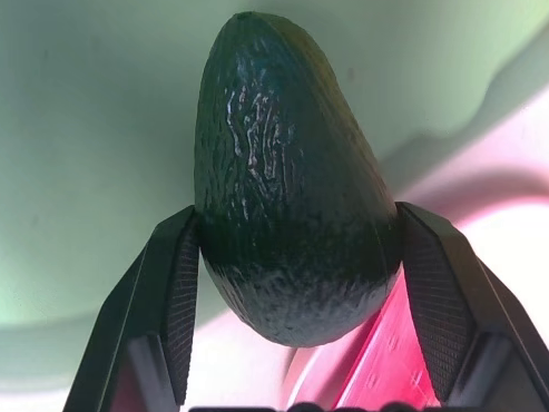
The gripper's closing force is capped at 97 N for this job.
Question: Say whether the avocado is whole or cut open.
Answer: The avocado is whole.

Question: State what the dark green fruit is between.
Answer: It is between the two dark gripper fingers.

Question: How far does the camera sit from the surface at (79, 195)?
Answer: It's roughly 14.3 cm from the lens.

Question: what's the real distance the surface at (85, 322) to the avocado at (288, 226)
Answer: They're about 10.5 cm apart.

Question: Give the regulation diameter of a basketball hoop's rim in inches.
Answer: A regulation basketball rim is 18 inches in diameter.

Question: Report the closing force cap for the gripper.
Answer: The closing force is capped at 97 N.

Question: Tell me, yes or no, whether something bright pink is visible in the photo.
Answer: Yes, there is something bright pink near the bottom.

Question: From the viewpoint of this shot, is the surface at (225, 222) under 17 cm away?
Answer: Yes.

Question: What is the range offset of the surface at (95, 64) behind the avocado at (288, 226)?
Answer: It's 2.5 cm farther away.

